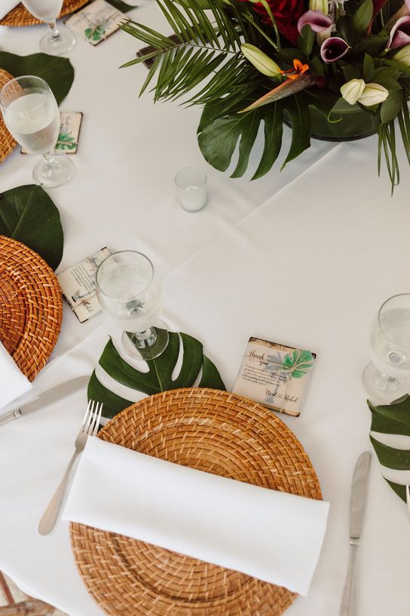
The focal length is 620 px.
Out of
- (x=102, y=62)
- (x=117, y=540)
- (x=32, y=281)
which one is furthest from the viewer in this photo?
(x=102, y=62)

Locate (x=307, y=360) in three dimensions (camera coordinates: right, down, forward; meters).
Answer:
(0.14, 0.07, 0.85)

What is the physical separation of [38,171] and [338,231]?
1.72 ft

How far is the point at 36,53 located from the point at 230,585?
103cm

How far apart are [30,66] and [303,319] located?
75 centimetres

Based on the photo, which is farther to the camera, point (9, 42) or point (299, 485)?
point (9, 42)

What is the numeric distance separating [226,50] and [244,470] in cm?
61

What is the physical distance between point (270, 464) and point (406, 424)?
0.18 meters

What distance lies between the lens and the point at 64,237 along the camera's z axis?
1.00 metres

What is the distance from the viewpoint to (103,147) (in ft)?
3.57

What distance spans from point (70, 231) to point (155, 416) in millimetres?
366

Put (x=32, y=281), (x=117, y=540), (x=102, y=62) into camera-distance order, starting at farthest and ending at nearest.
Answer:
(x=102, y=62), (x=32, y=281), (x=117, y=540)

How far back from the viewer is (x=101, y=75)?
1.17m

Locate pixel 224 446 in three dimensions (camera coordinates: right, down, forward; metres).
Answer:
(0.03, 0.18, 0.78)

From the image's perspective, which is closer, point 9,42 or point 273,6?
point 273,6

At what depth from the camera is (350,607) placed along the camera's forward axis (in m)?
0.69

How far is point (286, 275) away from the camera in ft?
3.04

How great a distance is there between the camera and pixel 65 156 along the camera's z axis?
3.56ft

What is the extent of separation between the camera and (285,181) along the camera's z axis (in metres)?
1.02

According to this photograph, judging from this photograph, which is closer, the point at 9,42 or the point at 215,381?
the point at 215,381

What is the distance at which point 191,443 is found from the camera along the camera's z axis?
2.59 feet

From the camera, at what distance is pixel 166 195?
3.36 ft

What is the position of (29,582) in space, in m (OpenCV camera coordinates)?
(-0.21, 0.33, 0.74)
